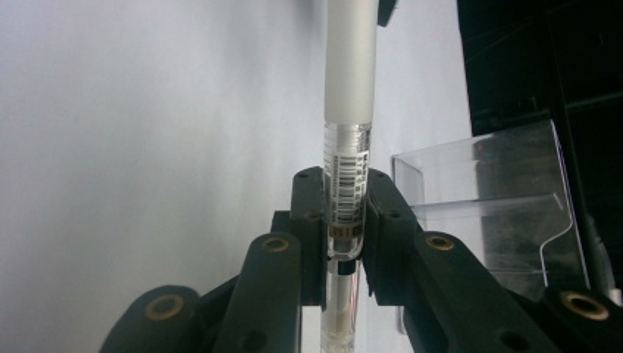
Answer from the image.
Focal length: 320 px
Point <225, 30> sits 0.139 metres from the camera.
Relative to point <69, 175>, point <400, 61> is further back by 0.195 metres.
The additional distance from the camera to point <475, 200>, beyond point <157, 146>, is 0.090 metres.
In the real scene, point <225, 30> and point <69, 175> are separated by 0.086 metres, point to point.
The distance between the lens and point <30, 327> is 0.079 metres.
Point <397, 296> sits 0.076 metres from the camera.
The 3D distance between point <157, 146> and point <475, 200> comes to 0.182 metres.
